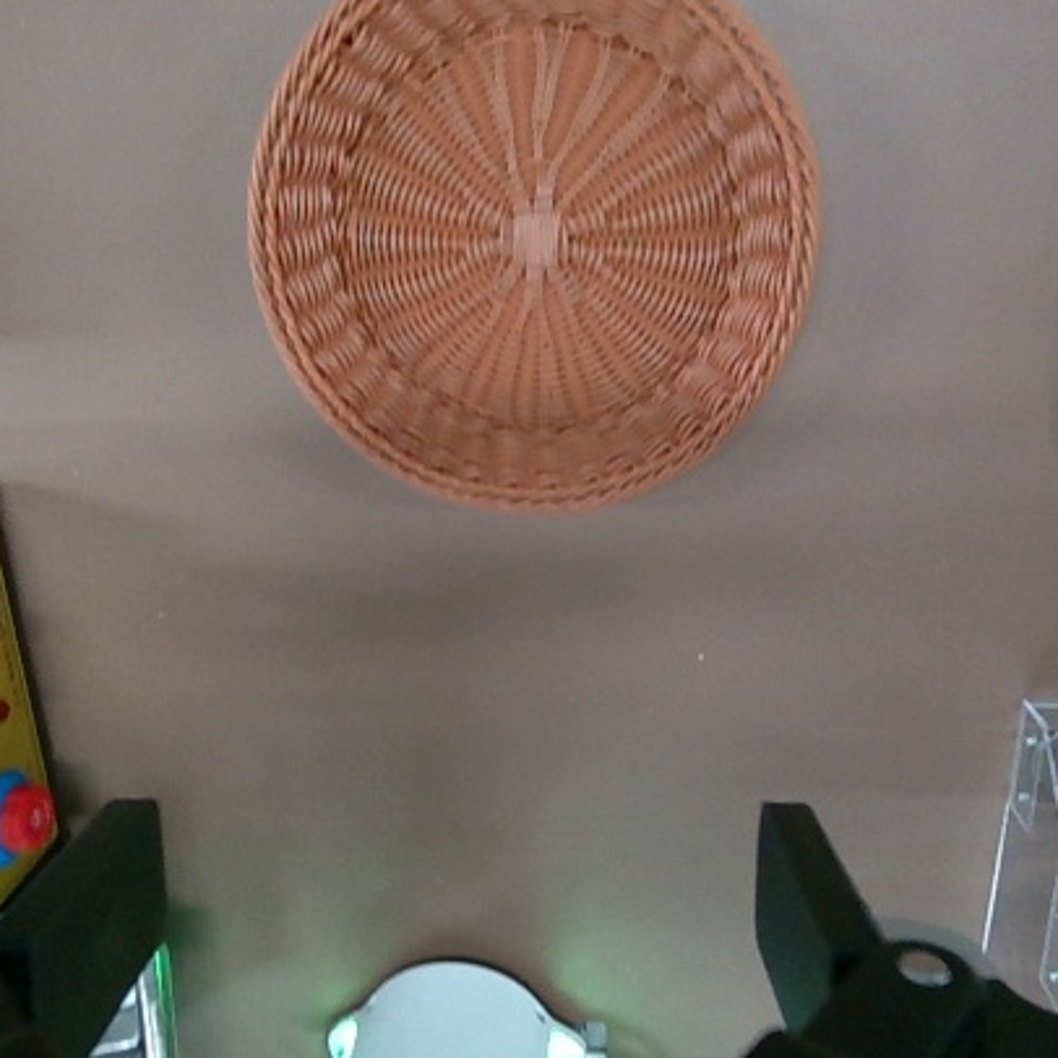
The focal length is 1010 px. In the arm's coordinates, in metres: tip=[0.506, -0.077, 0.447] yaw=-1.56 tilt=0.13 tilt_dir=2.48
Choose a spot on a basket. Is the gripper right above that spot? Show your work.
Basket: pixel (532, 246)
Spot straight below the gripper: (579, 384)
Offset right in the picture ≈ -0.025 m
Offset up in the picture ≈ 0.077 m
Picture right, in the arm's axes = (cos(yaw), sin(yaw)) = (cos(-1.56), sin(-1.56)) = (0.011, -1.000)
Picture up, in the arm's axes = (-sin(yaw), cos(yaw)) = (1.000, 0.011)
Move = offset right × picture right + offset up × picture up = -0.025 × (0.011, -1.000) + 0.077 × (1.000, 0.011) = (0.077, 0.026) m
Target = tip + move = (0.506, -0.077) + (0.077, 0.026) = (0.583, -0.051) m
Length of the move = √(0.077² + 0.026²) = 0.081 m
Lined up (within 0.02 m)? 0.081 ≥ 0.02, so no
